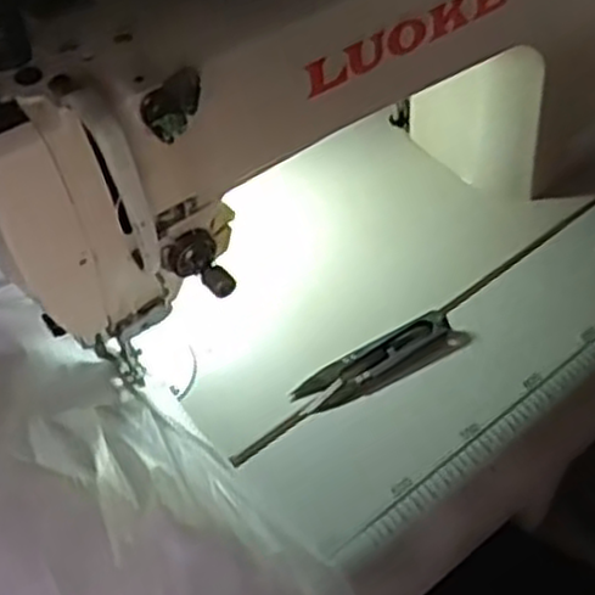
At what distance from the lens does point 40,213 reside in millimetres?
373

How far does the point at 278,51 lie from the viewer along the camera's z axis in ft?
1.304

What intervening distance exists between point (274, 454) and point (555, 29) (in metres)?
0.327

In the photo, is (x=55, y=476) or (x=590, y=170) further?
(x=590, y=170)

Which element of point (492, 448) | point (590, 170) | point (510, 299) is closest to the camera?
point (492, 448)

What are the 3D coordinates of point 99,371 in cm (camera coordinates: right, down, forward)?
(-11.5, 4.3, 53.3)

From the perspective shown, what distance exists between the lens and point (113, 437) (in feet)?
1.568

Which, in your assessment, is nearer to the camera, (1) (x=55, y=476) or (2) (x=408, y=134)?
(1) (x=55, y=476)

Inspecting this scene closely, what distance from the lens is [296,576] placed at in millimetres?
423

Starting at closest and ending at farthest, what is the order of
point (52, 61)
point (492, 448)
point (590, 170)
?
1. point (52, 61)
2. point (492, 448)
3. point (590, 170)

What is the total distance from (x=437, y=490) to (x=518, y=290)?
0.476ft

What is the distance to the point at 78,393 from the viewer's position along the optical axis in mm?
509

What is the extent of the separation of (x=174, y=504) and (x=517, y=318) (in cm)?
24.1

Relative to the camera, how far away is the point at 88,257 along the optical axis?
0.398 m

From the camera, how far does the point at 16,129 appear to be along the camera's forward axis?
1.158ft

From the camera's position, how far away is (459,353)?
53.6cm

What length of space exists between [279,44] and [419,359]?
221 millimetres

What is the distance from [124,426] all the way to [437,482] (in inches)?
6.76

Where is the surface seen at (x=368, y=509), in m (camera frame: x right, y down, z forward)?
(0.038, 0.111, 0.481)

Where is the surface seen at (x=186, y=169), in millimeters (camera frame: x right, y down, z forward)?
(-49, -58, 401)

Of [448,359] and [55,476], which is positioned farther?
[448,359]

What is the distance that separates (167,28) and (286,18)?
2.11 inches

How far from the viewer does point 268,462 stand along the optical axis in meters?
0.484
